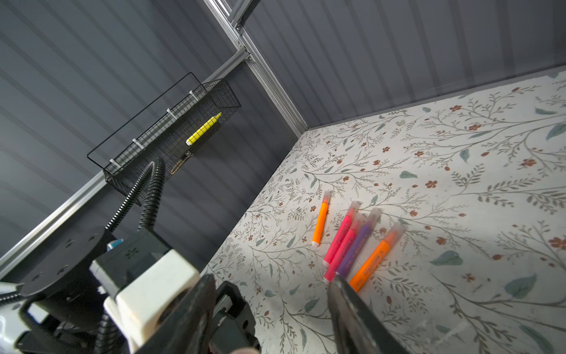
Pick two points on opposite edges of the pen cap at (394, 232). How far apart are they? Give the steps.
Physical span ≈ 3.7 cm
Edges: (387, 242), (402, 224)
Span in pixels = √((402 - 387)² + (242 - 224)²) = 23 px
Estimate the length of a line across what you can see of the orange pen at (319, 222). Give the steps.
Physical span ≈ 13.4 cm
Edges: (314, 246), (328, 190)
Span in pixels = √((328 - 314)² + (246 - 190)²) = 58 px
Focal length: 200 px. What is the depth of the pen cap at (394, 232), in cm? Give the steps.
Depth = focal length × physical span / span in pixels = 200 × 3.7 / 23 = 32.2 cm
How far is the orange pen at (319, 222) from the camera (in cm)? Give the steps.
Depth = focal length × physical span / span in pixels = 200 × 13.4 / 58 = 46.2 cm
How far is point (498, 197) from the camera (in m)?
0.264
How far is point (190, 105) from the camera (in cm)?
63.0
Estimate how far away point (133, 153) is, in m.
0.555
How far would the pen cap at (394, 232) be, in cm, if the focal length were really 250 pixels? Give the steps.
Depth = focal length × physical span / span in pixels = 250 × 3.7 / 23 = 40.2 cm
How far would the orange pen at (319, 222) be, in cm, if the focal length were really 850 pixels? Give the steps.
Depth = focal length × physical span / span in pixels = 850 × 13.4 / 58 = 196.4 cm
